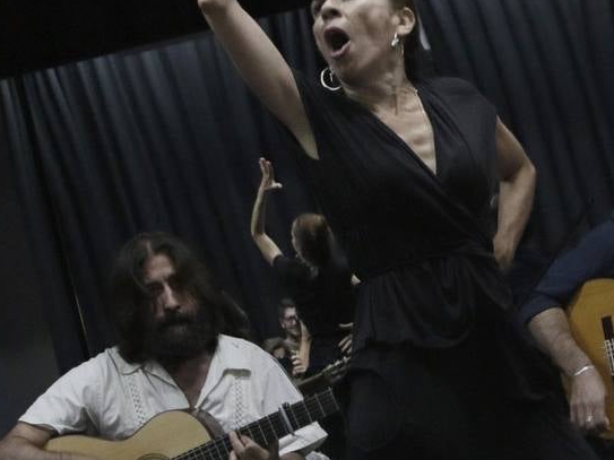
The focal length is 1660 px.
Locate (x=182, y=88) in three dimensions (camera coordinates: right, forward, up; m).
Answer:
(-0.54, 7.28, 0.62)

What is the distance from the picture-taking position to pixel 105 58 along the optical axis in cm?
714

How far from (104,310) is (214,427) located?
9.67 feet

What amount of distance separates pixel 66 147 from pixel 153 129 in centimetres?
44

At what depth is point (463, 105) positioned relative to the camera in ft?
8.75

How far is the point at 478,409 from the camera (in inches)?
96.2

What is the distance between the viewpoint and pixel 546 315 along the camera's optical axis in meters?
4.14

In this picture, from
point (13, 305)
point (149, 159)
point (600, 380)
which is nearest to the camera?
point (600, 380)

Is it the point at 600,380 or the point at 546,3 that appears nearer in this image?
the point at 600,380

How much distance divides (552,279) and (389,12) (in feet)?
5.74

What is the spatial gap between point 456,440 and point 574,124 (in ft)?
17.2

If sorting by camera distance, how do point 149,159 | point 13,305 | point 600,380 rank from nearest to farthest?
point 600,380
point 13,305
point 149,159

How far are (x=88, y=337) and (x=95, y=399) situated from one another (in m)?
2.77

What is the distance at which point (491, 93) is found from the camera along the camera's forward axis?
24.6 ft

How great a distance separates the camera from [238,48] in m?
2.47

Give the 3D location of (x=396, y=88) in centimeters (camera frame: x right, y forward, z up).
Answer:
(14, 263, 22)

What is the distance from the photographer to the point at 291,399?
414 cm

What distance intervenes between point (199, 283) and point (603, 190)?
3.59 meters

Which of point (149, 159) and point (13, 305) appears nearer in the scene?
point (13, 305)

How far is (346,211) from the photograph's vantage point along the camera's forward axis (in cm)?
254

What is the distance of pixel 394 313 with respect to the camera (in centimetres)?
248

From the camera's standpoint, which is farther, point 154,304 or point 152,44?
point 152,44

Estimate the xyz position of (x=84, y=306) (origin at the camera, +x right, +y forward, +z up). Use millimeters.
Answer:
(-933, 6953, -322)
